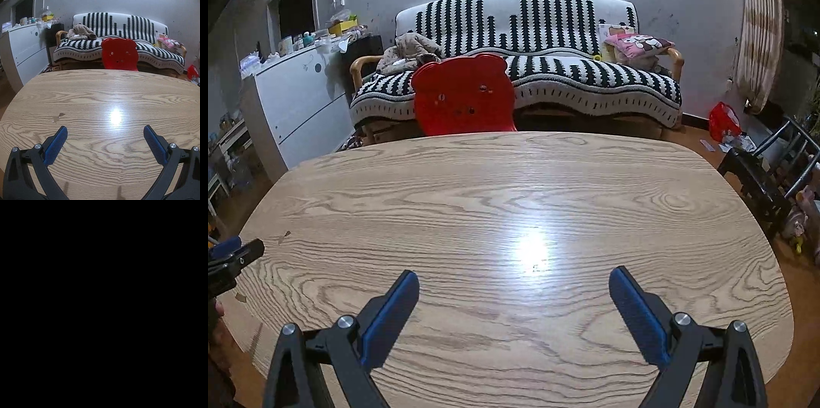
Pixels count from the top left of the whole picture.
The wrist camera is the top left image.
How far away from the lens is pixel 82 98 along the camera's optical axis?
1.002 feet

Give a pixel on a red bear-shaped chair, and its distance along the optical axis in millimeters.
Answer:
[119,53], 678 millimeters

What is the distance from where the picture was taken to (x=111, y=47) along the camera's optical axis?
24.46 inches

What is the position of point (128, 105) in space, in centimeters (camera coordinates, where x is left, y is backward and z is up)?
(-8.8, -28.5, -1.6)

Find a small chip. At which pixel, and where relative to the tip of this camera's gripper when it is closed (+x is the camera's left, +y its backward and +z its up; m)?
[58,117], offset (0.127, -0.121, -0.015)

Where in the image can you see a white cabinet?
(22,50)

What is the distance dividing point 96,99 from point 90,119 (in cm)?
7.8

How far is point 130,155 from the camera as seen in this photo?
176 millimetres

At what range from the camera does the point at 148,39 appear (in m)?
1.086

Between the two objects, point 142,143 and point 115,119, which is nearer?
point 142,143

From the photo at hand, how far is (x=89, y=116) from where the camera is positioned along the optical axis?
0.841 ft

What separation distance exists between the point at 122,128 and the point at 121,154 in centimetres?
7.0

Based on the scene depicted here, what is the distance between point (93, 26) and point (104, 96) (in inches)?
52.66

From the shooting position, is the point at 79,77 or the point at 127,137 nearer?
the point at 127,137

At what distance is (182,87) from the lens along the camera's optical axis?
14.46 inches

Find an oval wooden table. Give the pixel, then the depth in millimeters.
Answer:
(104, 95), 316 millimeters

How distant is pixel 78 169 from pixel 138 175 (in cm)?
12.6

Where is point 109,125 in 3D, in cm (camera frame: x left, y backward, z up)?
(-2.3, -23.4, -6.6)

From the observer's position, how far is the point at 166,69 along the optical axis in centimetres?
87.6

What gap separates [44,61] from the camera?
1.290 m
